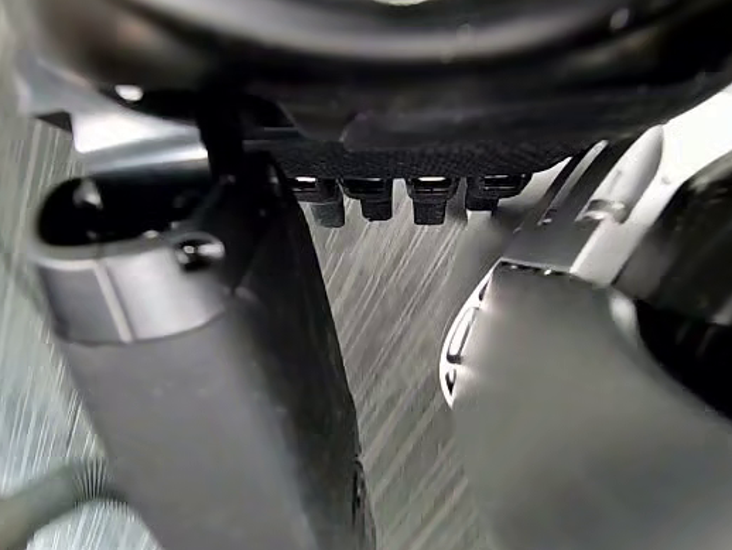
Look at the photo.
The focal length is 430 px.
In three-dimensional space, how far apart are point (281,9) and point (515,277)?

0.100 m

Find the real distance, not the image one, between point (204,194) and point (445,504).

0.782 m

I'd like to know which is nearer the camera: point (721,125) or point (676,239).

Point (676,239)

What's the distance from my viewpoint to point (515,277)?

0.124 m

